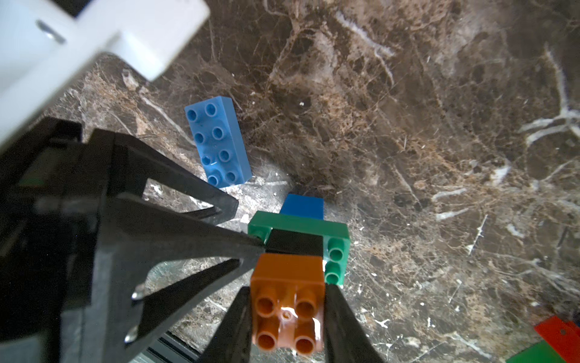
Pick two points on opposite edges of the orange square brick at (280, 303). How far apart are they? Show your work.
Physical size ≈ 3.1 cm
Edges: (250, 302), (324, 306)
Size in the image = √((324 - 250)² + (306 - 302)²) = 74 px
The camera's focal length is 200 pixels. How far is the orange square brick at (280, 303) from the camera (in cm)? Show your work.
Distance = focal length · physical size / size in the image = 200 · 3.1 / 74 = 8.4 cm
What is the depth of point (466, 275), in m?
0.174
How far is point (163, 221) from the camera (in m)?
0.076
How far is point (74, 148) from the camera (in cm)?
8.5
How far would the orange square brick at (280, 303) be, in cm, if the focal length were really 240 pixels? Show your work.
Distance = focal length · physical size / size in the image = 240 · 3.1 / 74 = 10.1 cm
